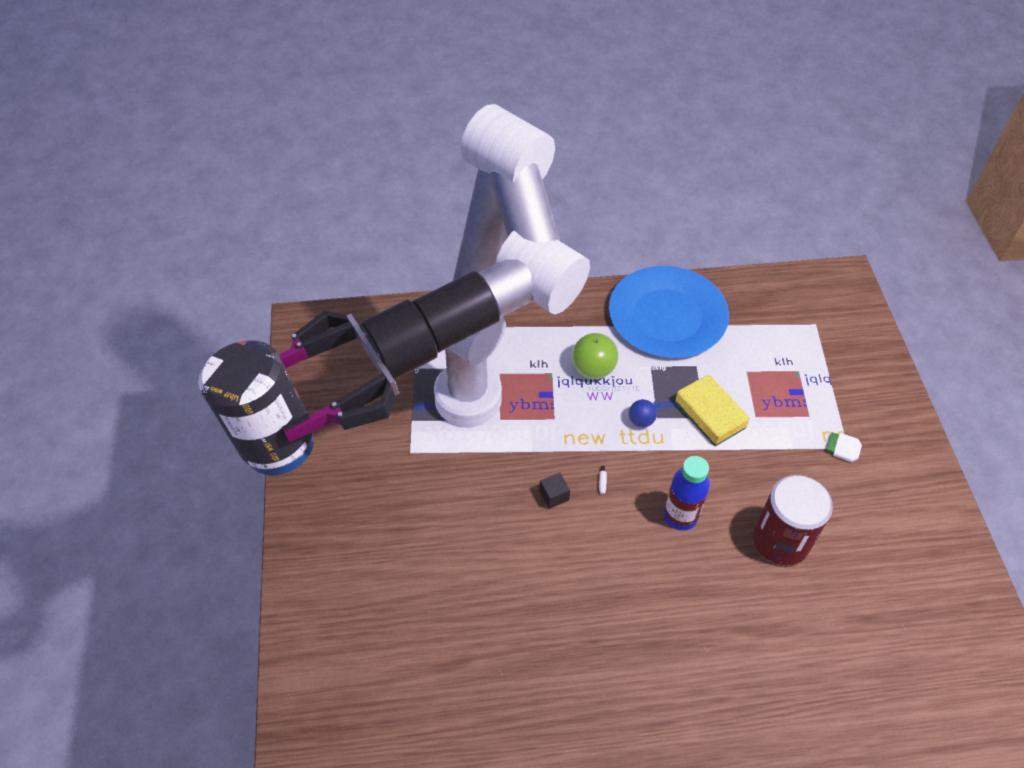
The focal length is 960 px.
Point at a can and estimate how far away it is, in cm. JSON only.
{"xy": [792, 520], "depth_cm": 114.5}
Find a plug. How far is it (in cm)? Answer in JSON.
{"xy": [843, 447], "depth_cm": 132.0}
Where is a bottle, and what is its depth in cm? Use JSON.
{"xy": [687, 494], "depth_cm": 118.6}
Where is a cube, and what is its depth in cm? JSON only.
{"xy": [554, 490], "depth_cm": 125.7}
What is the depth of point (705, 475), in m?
1.165
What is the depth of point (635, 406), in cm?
132.6
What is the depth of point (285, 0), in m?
2.987
